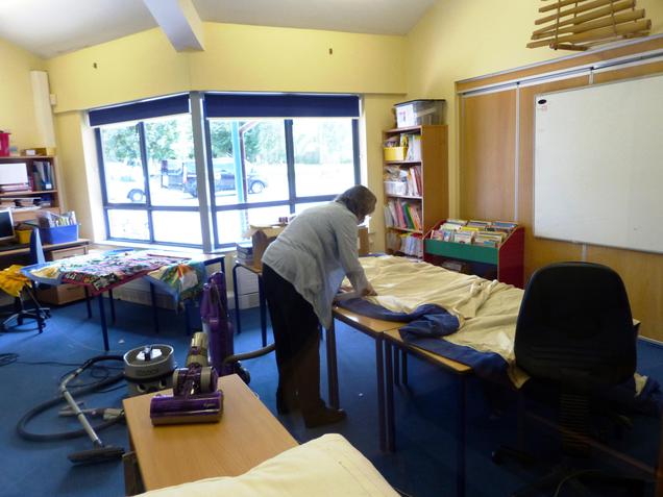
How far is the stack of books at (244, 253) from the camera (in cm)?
418.8
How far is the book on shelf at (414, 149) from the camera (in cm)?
503.1
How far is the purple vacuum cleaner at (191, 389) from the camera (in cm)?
150.8
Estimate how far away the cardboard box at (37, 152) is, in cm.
555.1
